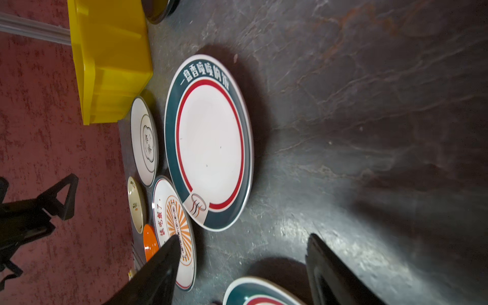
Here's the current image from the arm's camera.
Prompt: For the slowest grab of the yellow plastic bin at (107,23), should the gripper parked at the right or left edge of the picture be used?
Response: right

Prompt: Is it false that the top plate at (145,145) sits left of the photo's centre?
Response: no

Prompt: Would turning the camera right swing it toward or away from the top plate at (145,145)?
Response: away from

